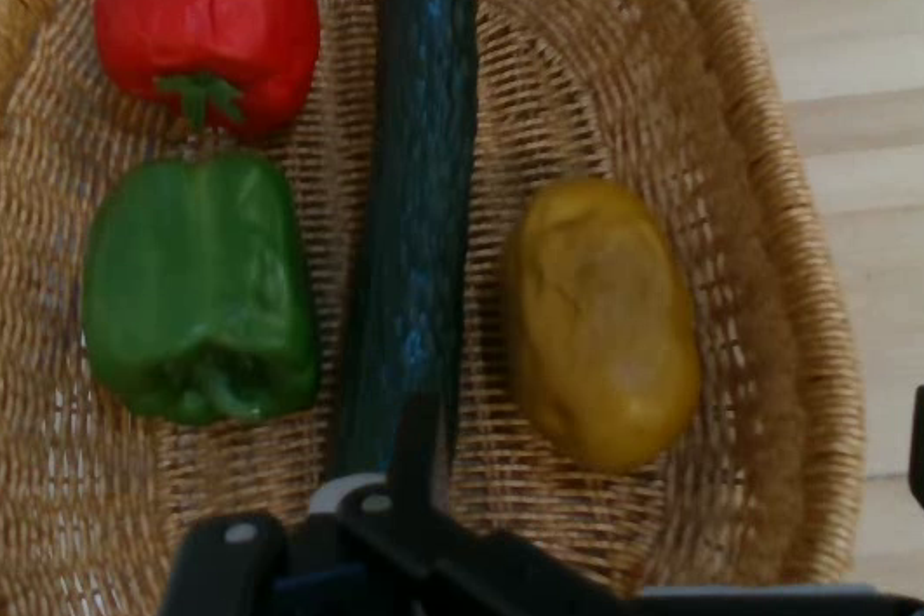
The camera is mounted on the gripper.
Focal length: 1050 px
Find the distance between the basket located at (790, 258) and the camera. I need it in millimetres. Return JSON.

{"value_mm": 308}

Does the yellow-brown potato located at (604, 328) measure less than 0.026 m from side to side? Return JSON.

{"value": false}

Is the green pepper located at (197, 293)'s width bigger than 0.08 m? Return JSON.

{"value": false}

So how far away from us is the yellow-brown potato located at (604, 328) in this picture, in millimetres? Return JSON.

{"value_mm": 308}

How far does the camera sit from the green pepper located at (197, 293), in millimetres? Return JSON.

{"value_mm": 314}

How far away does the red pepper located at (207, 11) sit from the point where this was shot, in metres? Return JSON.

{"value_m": 0.358}

